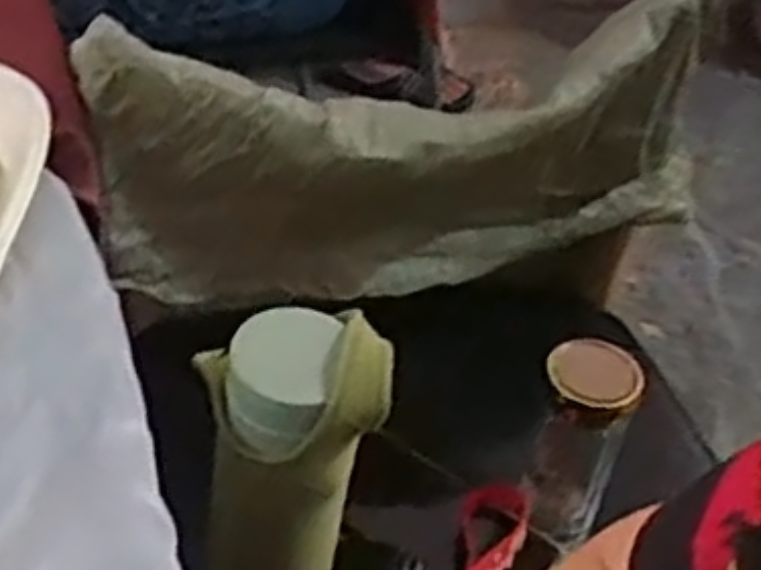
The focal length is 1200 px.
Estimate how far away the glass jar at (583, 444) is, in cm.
78.0
